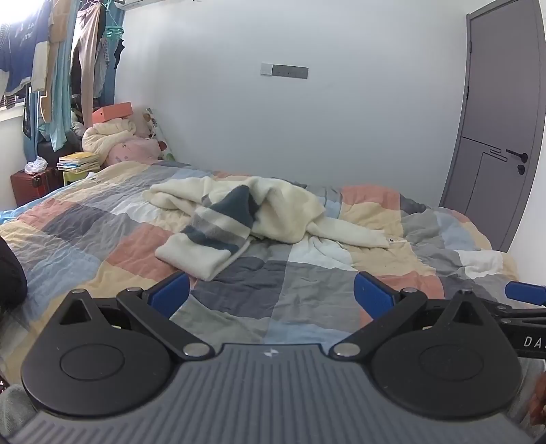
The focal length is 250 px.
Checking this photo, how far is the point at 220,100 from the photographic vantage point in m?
1.818

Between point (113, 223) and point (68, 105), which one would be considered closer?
point (113, 223)

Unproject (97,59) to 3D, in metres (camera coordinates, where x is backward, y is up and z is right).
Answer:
(-1.201, 1.062, -1.218)

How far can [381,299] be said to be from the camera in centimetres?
10.7

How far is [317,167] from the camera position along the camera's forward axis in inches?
74.37

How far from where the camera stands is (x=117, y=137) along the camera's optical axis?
1621mm

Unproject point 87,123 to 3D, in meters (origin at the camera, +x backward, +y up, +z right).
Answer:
(-1.282, 0.598, -1.238)

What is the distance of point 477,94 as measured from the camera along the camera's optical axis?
3.969ft

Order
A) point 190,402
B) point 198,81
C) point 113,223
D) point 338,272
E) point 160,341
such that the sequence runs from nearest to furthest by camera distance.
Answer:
point 190,402, point 160,341, point 338,272, point 113,223, point 198,81

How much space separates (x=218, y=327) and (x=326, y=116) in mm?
1683

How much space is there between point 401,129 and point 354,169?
484mm

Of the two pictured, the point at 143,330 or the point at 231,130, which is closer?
the point at 143,330

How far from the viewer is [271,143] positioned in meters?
1.884

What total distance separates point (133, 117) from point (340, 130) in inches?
68.54

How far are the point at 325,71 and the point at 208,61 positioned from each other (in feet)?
2.948

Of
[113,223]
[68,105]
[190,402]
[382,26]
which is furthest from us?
[382,26]

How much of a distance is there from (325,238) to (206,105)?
1655mm

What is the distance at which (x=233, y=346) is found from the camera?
0.061m

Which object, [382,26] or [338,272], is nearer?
[338,272]

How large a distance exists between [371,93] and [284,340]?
1.764m

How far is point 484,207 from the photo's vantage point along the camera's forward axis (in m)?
1.171

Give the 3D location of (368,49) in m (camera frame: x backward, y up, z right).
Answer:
(-1.466, 1.174, 0.675)

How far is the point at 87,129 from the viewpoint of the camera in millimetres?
1543
